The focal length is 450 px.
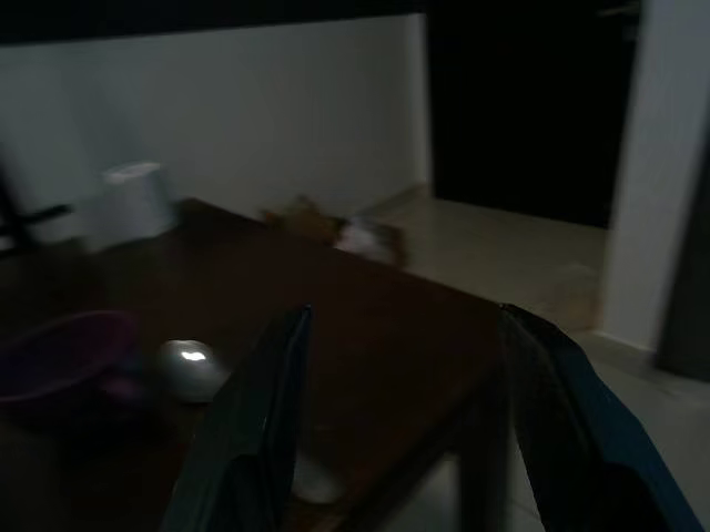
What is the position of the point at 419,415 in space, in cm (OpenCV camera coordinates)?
(4.4, 10.3, 30.7)

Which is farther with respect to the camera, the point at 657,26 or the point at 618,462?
the point at 657,26

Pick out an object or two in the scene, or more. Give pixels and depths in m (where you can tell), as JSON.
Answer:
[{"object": "spoon", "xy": [191, 369], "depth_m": 0.346}, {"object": "purple bowl", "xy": [61, 355]}]

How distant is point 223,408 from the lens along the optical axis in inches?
2.92

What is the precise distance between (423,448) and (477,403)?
0.219 ft

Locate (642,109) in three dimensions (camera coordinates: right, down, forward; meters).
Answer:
(0.588, -0.313, 0.917)

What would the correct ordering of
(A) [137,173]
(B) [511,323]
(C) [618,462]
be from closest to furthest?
(C) [618,462], (B) [511,323], (A) [137,173]

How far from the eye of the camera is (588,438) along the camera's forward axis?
0.07 meters

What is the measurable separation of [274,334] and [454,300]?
34.3cm

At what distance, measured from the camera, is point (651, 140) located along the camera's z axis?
36.39 inches

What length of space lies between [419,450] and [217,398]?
0.25 metres

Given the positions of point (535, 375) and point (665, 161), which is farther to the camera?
point (665, 161)

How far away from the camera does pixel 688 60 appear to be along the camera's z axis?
2.766ft

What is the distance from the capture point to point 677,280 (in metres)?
0.99

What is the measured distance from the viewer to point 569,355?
83 millimetres

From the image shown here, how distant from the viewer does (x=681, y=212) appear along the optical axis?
0.94m

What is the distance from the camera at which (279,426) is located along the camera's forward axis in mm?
76
